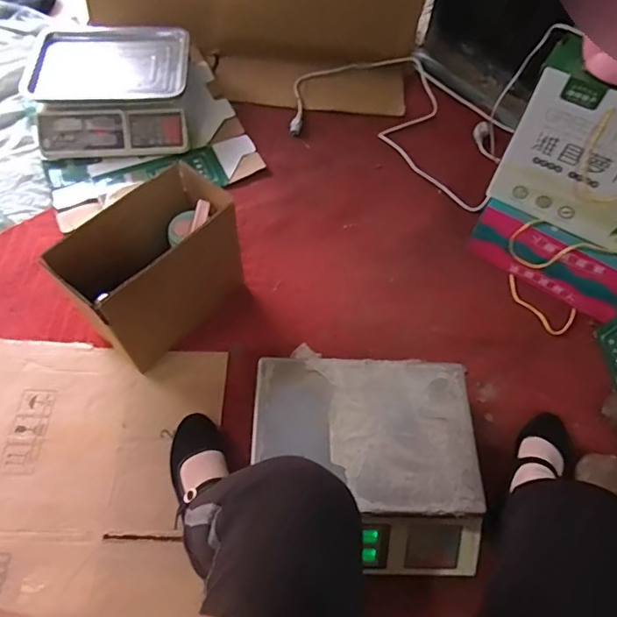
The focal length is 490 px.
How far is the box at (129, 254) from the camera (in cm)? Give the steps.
Endpoints: (86, 316), (231, 196)
Physical size ~ 32.3 cm
Apparent size = sqrt((231 - 86)**2 + (316 - 196)**2) = 188 px
Distance = focal length * physical size / apparent size = 490 * 32.3 / 188 = 84.2 cm
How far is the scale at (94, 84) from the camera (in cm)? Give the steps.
Endpoints: (19, 86), (186, 86)
Physical size ~ 39.4 cm
Apparent size = 186 - 19 = 167 px
Distance = focal length * physical size / apparent size = 490 * 39.4 / 167 = 115.6 cm
